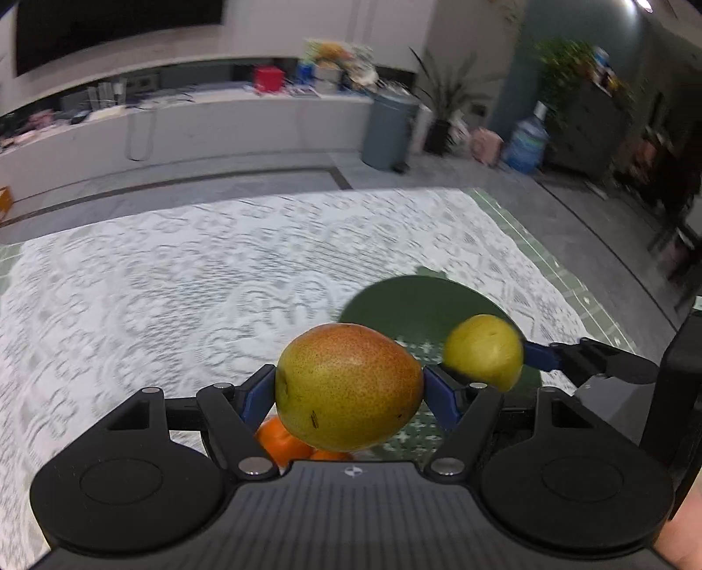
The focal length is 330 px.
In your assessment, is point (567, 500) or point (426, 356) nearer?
point (567, 500)

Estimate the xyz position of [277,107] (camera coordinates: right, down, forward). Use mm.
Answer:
(-366, -901, 1382)

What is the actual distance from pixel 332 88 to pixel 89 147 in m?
1.307

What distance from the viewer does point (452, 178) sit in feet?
5.557

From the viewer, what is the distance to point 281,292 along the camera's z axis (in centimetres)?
38.0

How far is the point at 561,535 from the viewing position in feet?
0.113

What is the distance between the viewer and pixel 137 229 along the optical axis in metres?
0.414

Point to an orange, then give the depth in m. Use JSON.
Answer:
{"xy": [280, 441], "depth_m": 0.230}

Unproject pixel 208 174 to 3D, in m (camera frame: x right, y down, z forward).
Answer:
(-0.666, -0.546, 1.335)

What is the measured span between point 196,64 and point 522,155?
2.241 meters

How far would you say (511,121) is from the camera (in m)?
2.143

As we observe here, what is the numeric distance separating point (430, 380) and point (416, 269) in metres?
0.333

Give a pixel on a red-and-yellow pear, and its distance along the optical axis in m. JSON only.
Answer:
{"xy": [349, 386], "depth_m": 0.114}

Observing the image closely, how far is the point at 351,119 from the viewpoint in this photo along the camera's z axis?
1.564 meters

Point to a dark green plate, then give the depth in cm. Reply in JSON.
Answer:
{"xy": [413, 302], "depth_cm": 32.4}

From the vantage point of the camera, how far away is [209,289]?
365 millimetres

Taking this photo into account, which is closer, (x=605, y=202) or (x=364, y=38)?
(x=364, y=38)

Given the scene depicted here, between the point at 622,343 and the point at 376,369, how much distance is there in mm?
553

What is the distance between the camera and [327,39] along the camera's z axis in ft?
4.556
